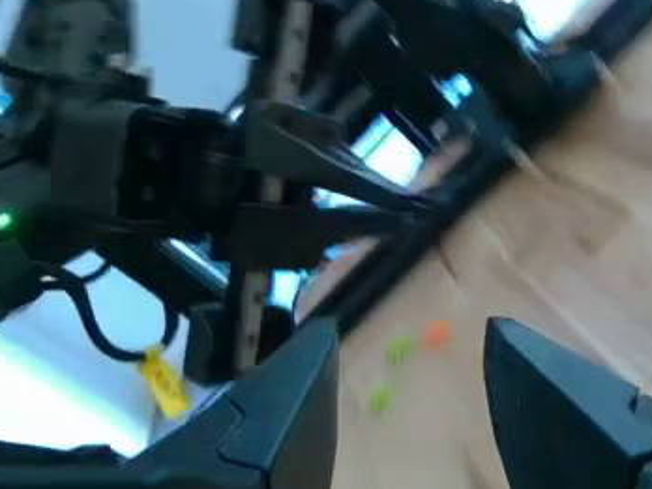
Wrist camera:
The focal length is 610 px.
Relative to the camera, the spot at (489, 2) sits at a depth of 52.6 centimetres.
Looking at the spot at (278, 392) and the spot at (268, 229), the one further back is the spot at (268, 229).
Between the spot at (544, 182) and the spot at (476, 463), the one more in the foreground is the spot at (476, 463).
